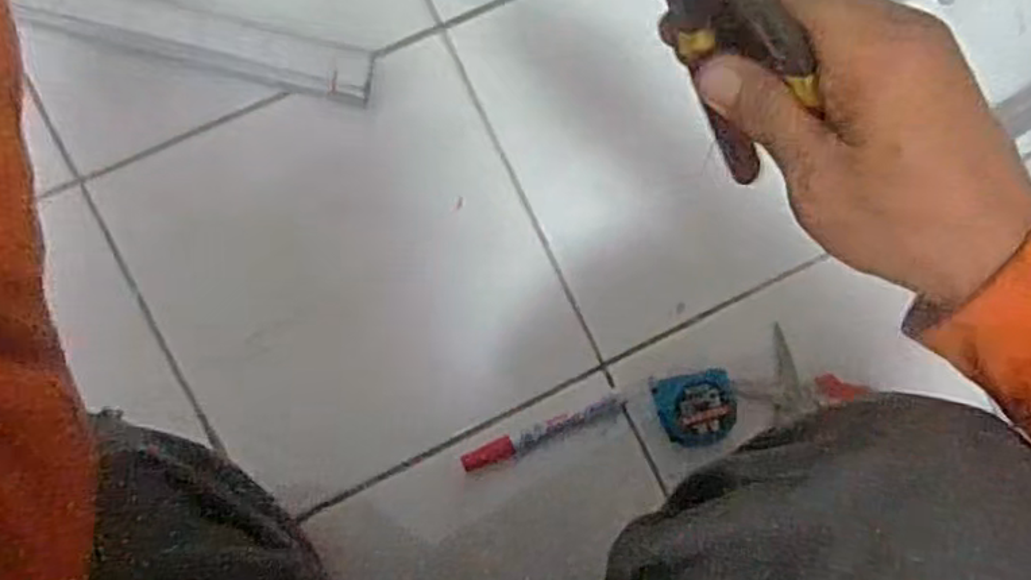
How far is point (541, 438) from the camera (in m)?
0.653
